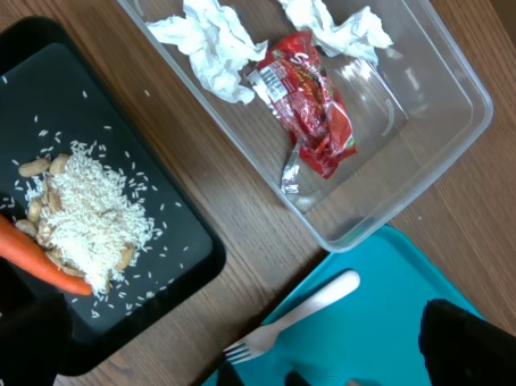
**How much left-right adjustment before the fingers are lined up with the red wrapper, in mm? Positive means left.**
-39

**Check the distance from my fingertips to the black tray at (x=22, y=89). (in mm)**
332

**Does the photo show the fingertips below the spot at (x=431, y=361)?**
no

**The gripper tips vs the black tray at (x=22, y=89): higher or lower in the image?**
lower

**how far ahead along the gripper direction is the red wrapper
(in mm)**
283

